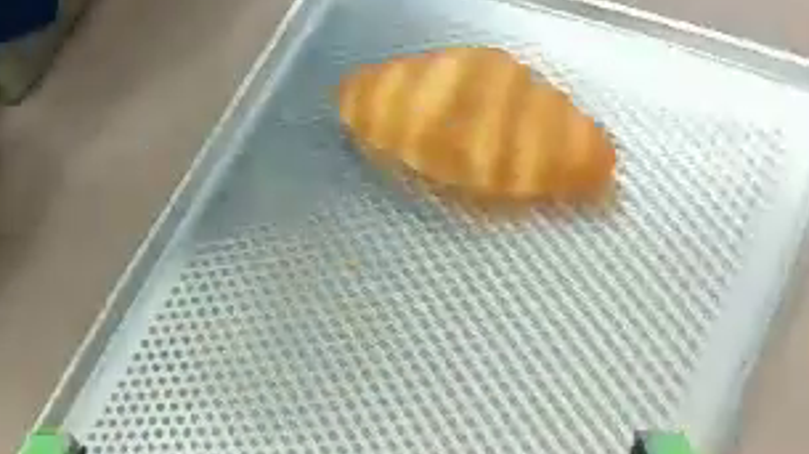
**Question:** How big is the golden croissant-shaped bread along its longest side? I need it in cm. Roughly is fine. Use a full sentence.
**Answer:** The maximum extent of the golden croissant-shaped bread is roughly 12 cm.

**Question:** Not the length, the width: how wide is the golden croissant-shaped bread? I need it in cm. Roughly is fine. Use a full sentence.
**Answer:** For the golden croissant-shaped bread, the width is 7 cm.

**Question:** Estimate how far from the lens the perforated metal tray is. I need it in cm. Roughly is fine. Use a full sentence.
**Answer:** The perforated metal tray appears at a camera distance of 44 cm.

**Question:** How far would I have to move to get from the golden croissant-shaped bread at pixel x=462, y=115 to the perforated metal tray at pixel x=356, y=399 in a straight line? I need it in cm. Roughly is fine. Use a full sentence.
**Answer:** The distance from the golden croissant-shaped bread at pixel x=462, y=115 to the perforated metal tray at pixel x=356, y=399 is 14 cm.

